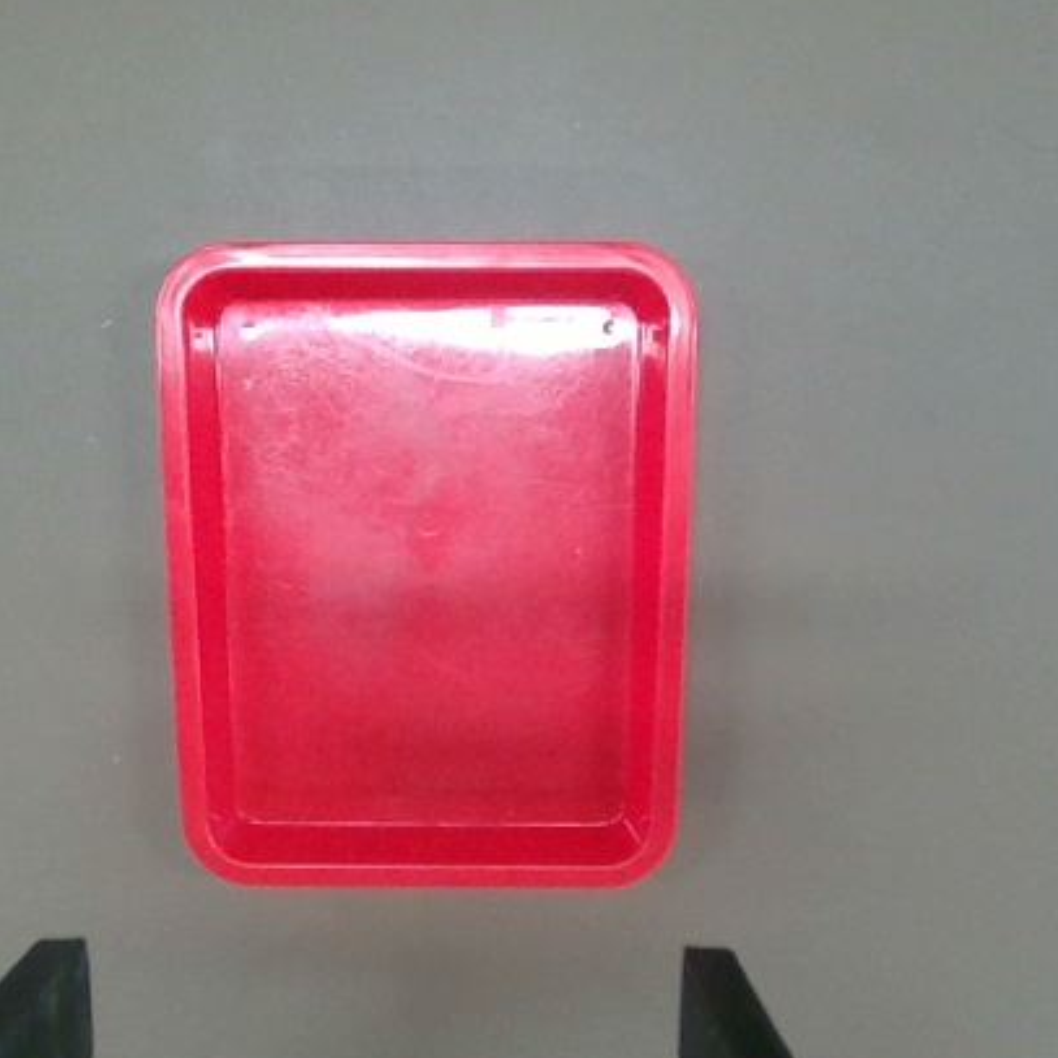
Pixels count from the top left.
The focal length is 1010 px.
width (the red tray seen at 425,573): 265 millimetres
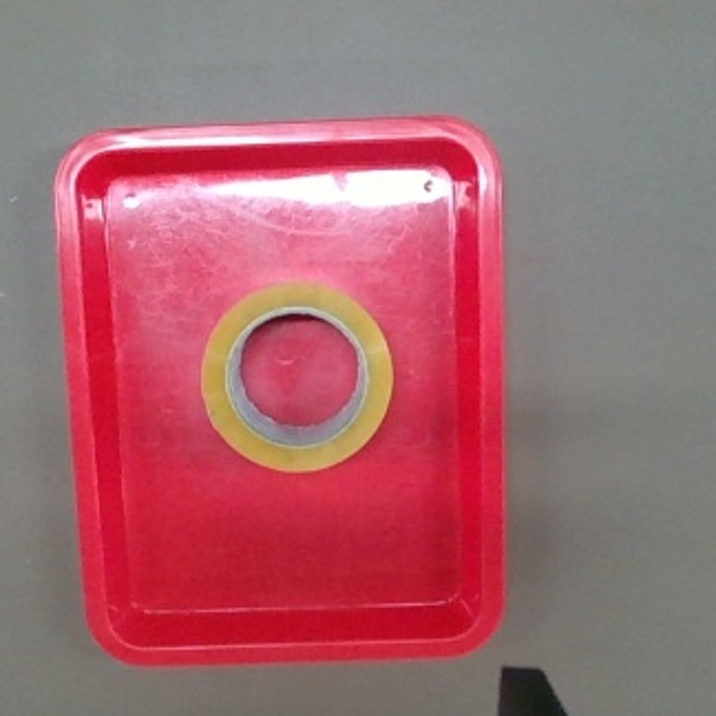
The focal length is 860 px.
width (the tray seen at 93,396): 266 millimetres
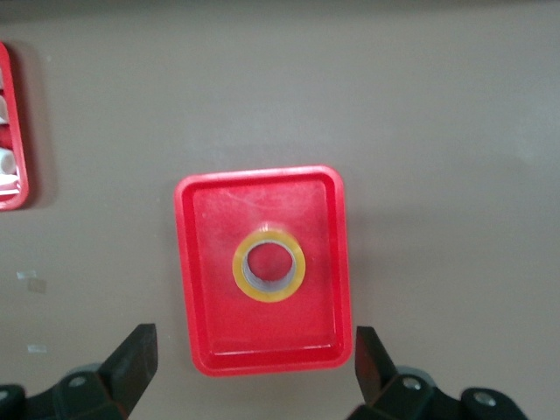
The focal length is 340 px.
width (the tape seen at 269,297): 110 millimetres
